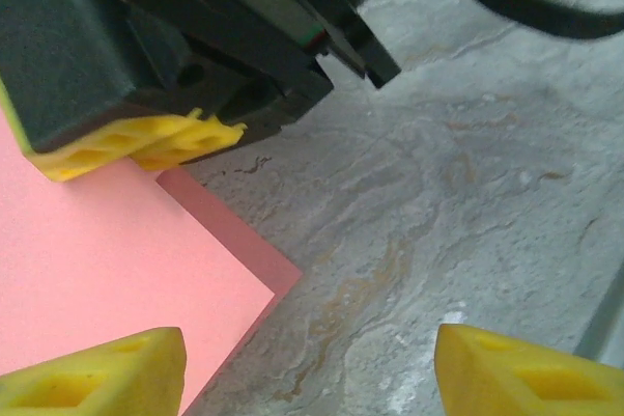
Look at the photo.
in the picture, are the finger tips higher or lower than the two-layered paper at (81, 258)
In the picture, the finger tips appear lower than the two-layered paper at (81, 258).

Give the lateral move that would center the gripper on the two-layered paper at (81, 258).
Roughly 7.0 centimeters to the left.

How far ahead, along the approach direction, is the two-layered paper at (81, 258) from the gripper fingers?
3.5 centimeters from the fingertips.

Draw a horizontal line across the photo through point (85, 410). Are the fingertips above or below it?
In the photo, the fingertips are above point (85, 410).

